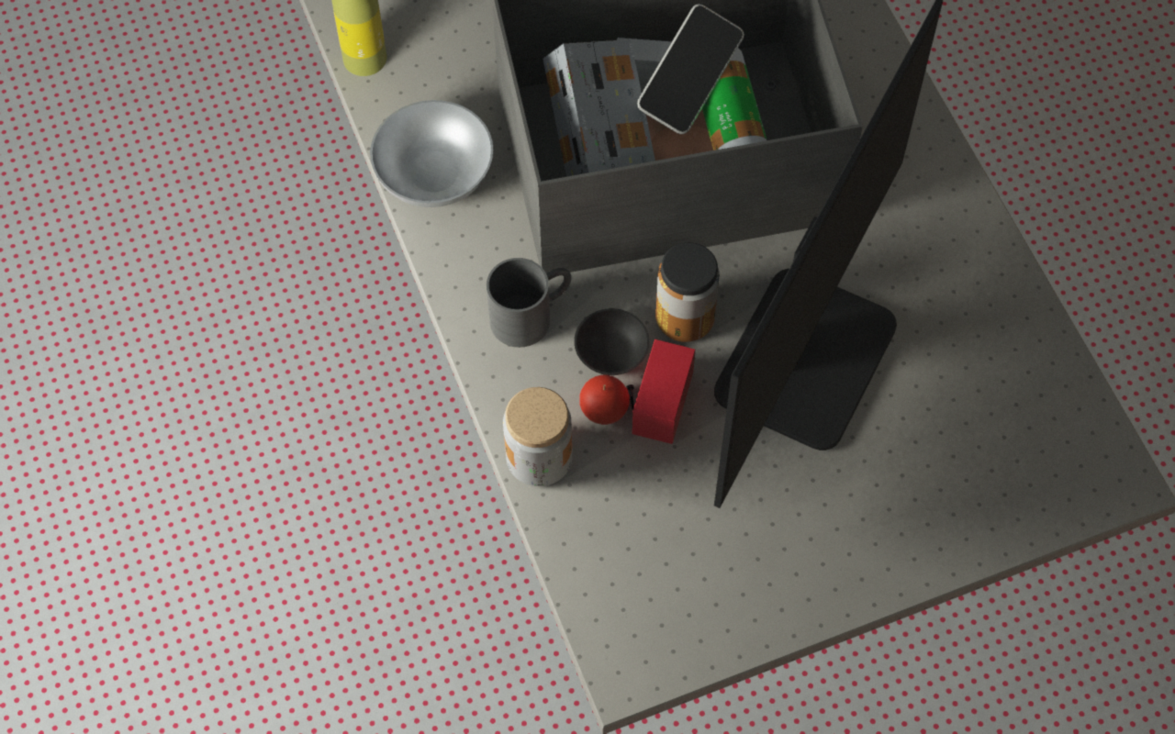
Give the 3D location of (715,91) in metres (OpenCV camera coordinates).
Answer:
(0.159, -0.344, 2.468)

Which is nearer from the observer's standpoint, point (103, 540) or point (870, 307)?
point (870, 307)

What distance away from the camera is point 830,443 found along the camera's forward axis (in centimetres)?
243.2

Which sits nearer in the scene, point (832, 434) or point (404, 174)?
point (832, 434)

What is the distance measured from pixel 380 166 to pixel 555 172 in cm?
23.1

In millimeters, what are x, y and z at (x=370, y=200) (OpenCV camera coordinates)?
(-382, -293, 3486)

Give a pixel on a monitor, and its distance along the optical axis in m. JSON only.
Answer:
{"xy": [815, 316], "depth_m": 2.373}

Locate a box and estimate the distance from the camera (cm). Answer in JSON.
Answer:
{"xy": [598, 106], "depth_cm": 244.0}

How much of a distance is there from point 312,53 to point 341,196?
0.318 metres

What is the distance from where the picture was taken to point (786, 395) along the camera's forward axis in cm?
246.2

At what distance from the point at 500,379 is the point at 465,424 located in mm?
809

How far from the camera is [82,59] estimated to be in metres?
3.629

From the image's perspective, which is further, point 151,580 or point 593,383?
point 151,580

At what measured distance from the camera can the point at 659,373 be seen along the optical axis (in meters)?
2.415

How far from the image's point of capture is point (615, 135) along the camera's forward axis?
2444 mm

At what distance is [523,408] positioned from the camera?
2330 millimetres

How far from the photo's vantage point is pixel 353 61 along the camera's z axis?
2671 mm

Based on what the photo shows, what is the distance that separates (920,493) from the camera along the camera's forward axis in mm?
2412

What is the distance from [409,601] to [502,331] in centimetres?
80.0
